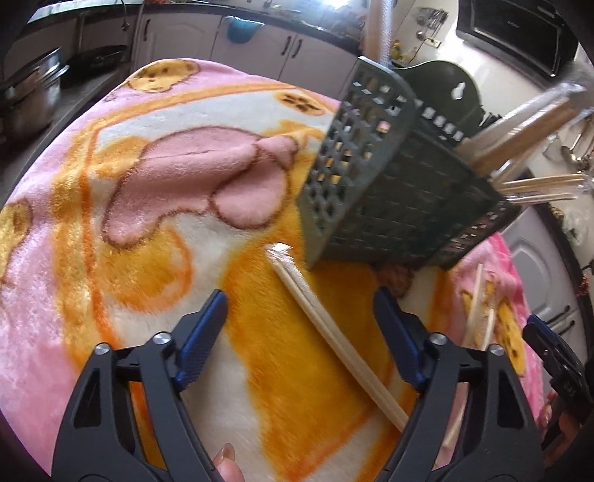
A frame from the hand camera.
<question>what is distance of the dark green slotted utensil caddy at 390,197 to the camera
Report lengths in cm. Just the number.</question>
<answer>10.8</answer>
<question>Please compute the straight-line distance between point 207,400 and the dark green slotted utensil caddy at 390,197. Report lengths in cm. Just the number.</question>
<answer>13.5</answer>
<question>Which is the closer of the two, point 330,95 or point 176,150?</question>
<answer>point 176,150</answer>
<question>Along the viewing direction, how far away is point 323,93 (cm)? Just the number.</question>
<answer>122.7</answer>
